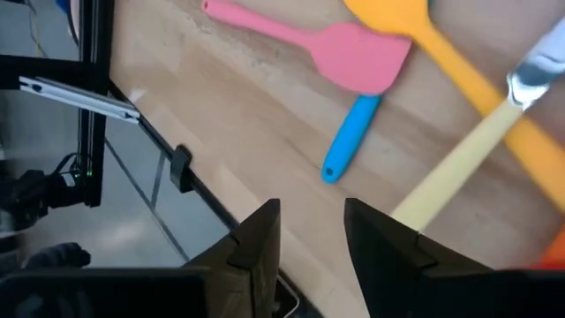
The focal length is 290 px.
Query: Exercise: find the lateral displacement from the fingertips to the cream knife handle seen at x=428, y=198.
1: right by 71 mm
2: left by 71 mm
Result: 1
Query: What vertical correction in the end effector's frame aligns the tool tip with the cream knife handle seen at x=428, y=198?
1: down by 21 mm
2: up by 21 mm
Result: 1
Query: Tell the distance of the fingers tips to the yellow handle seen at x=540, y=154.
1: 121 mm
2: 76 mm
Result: 1
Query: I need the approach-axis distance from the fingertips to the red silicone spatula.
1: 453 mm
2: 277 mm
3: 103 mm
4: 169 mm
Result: 3
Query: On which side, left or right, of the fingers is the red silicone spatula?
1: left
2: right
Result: 2
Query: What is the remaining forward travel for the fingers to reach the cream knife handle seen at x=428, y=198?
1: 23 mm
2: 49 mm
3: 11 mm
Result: 2
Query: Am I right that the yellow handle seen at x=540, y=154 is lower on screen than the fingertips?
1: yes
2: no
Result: 2
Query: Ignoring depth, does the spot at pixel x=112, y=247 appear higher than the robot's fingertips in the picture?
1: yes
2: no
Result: 2
